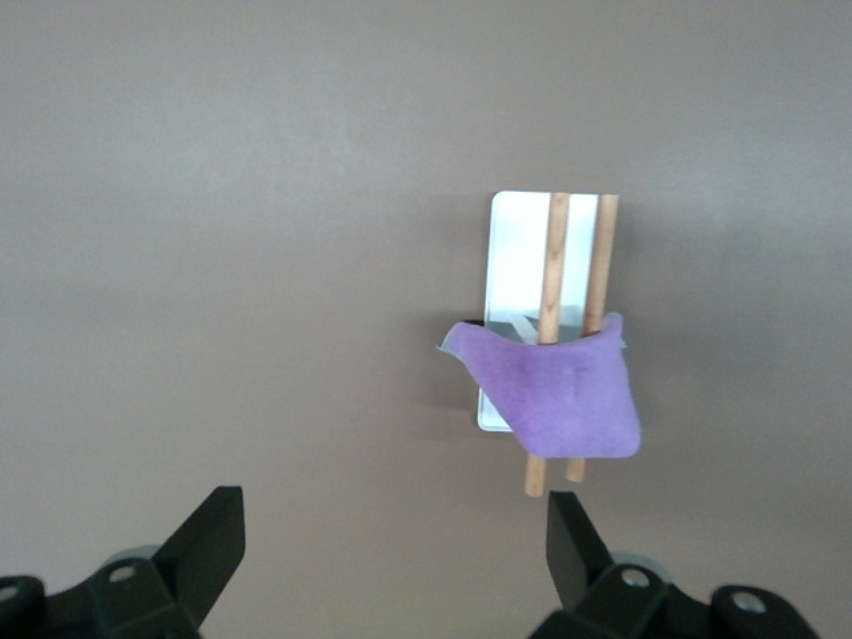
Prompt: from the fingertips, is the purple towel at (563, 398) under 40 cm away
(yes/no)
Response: yes

